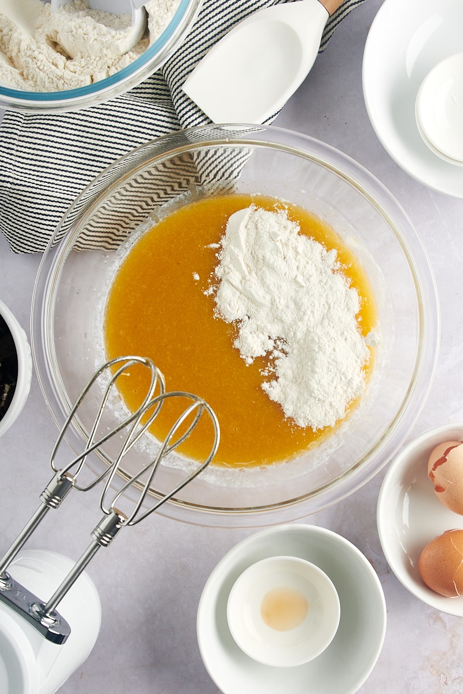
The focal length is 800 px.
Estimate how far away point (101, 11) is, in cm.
46.0
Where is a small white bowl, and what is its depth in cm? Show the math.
Location: (282, 611)
Endpoints: (227, 613), (340, 609)
Apparent size = √((340 - 227)² + (613 - 609)²) = 113 px
Physical size ≈ 7.0 cm
Depth = focal length × physical size / apparent size = 800 × 7.0 / 113 = 49.6 cm
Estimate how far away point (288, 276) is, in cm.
49.0
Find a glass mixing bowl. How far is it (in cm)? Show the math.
Location: (276, 177)
Endpoints: (87, 188), (407, 430)
Apparent size = √((407 - 87)² + (430 - 188)²) = 401 px
Physical size ≈ 25.4 cm
Depth = focal length × physical size / apparent size = 800 × 25.4 / 401 = 50.7 cm
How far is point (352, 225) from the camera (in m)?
0.519
